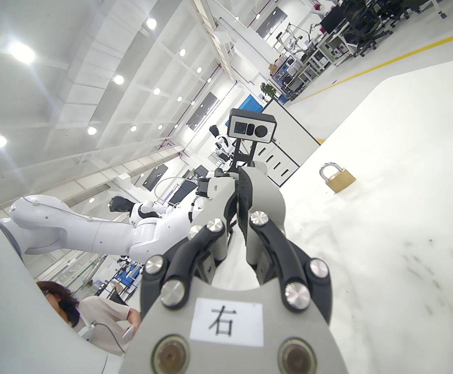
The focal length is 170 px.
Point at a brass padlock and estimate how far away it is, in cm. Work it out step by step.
Pixel: (342, 178)
Edge pixels: (327, 184), (343, 168)
Size in pixels = √((343 − 327)² + (184 − 168)²) = 23 px
True size ≈ 4.2 cm
Distance from the camera = focal length × true size / size in pixels = 170 × 4.2 / 23 = 31.0 cm
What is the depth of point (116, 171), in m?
4.796
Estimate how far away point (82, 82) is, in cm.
266.7
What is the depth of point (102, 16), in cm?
220.7
